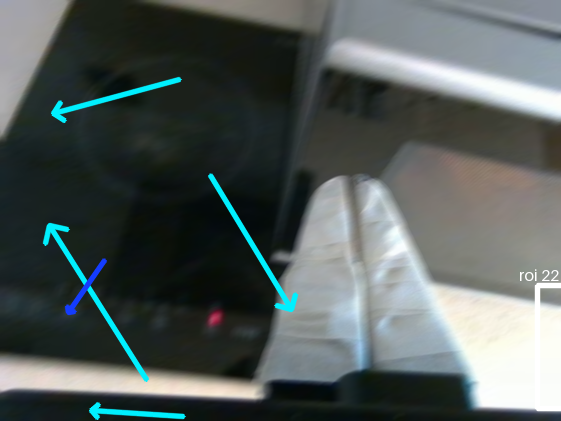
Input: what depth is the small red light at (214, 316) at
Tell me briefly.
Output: Roughly 33.5 centimeters from the viewpoint.
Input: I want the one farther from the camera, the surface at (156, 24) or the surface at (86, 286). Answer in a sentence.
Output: The farther one is the surface at (156, 24).
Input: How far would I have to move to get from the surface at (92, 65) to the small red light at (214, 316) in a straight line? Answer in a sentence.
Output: That's roughly 30.3 centimeters.
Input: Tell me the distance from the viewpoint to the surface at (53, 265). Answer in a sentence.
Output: Its depth is about 34.6 centimeters.
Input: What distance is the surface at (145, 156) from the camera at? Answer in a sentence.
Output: It's roughly 38.7 centimeters from the lens.
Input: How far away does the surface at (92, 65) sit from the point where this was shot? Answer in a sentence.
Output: I'd say 42.5 centimeters.
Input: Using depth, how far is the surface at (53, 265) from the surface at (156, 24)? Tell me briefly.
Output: Estimated: 28.9 centimeters.
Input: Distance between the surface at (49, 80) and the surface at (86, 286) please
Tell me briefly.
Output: Somewhere around 22.9 centimeters.
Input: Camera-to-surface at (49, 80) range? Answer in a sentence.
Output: That's 41.6 centimeters.
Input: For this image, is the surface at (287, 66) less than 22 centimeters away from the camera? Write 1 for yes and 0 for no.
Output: 0
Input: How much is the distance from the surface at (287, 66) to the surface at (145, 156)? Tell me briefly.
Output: About 18.8 centimeters, straight-line.
